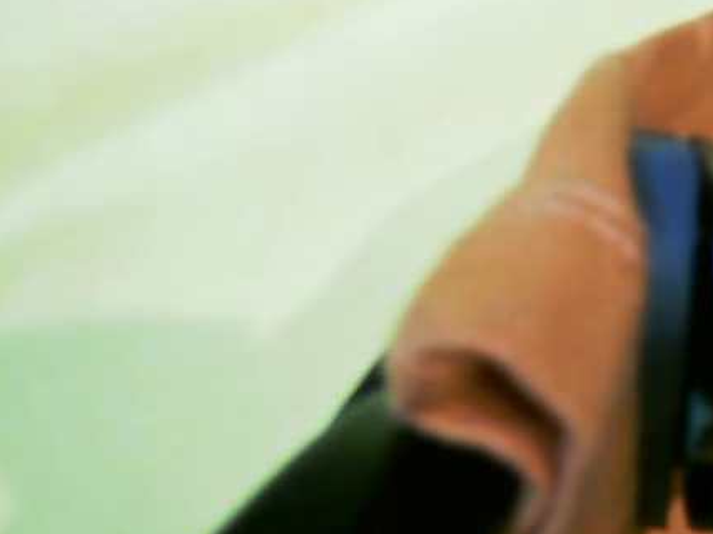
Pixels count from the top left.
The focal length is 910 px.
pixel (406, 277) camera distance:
0.192m
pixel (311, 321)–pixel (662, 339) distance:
0.103m
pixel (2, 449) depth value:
0.186m
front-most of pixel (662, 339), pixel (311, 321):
pixel (662, 339)
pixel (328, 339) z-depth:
0.188m
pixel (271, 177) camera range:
0.202m
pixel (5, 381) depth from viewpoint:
0.191m
